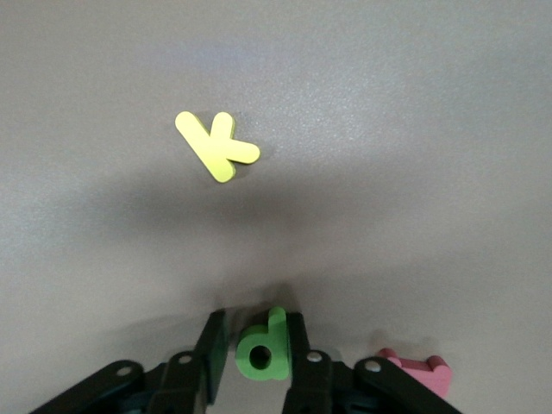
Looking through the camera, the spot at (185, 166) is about 14.5 cm away.
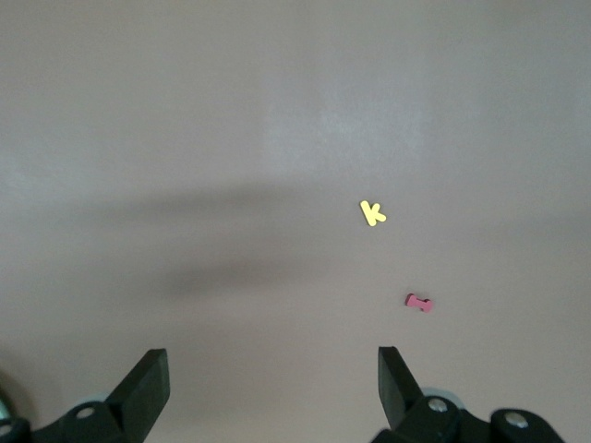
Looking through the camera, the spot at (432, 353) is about 47.6 cm away.
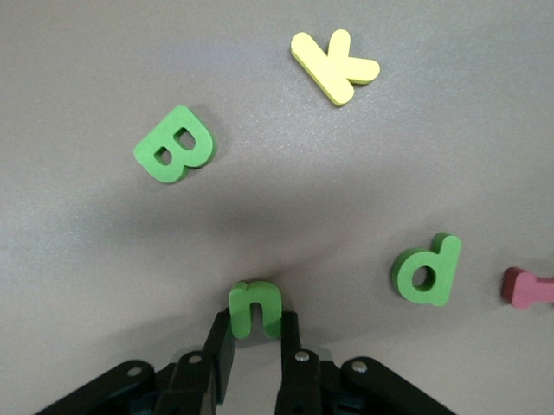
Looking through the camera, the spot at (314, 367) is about 11.1 cm away.
